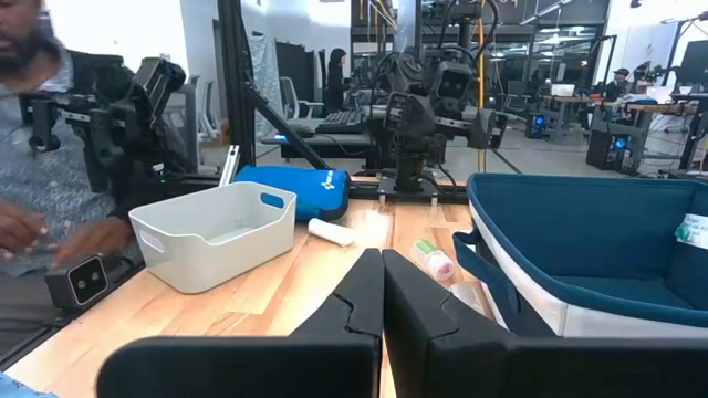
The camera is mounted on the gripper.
Need to know the nearer one: the spot at (302, 181) or the spot at (395, 339). Format: JSON -> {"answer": "spot at (395, 339)"}
Distance from camera: which is greater, the spot at (490, 263) or the spot at (529, 281)? Format: JSON -> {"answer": "spot at (490, 263)"}
Say the depth of the spot at (412, 146). (in cm) Format: JSON -> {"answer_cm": 70.7}
Need the camera-distance difference: the spot at (243, 65) minus the spot at (293, 253). (in cm) Format: JSON -> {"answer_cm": 18.3}
Say how far the spot at (490, 263) is from the spot at (243, 65). (in cm) Format: JSON -> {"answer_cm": 61.1}
